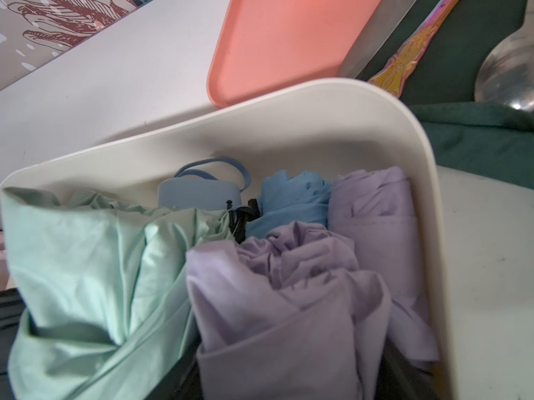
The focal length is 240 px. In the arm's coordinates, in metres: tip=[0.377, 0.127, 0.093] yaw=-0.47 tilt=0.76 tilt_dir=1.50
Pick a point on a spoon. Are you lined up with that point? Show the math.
Spoon: pixel (521, 62)
Where the gripper would land if lowered vertically: (330, 310)
Gap right in the image ≈ 0.122 m
Gap up in the image ≈ 0.140 m
Image right, in the arm's axes = (cos(yaw), sin(yaw)) = (cos(-0.47), sin(-0.47)) = (0.892, -0.453)
Image up, in the arm's axes = (-sin(yaw), cos(yaw)) = (0.453, 0.892)
Move = gap right × image right + gap up × image up = 0.122 × (0.892, -0.453) + 0.140 × (0.453, 0.892) = (0.172, 0.070) m
New position = tip + move = (0.377, 0.127) + (0.172, 0.070) = (0.549, 0.197) m
Length of the move = √(0.172² + 0.070²) = 0.186 m
Lined up (within 0.02 m)? 0.186 ≥ 0.02, so no
